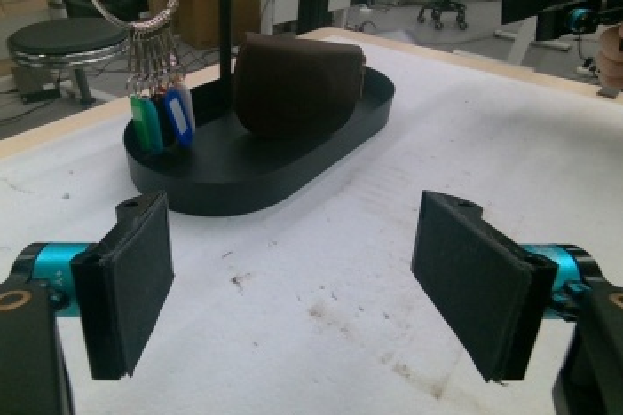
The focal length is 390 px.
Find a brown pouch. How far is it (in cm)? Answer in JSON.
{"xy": [297, 75], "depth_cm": 31.3}
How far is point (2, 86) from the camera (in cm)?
198.3
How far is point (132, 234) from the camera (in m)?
0.08
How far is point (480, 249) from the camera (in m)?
0.08
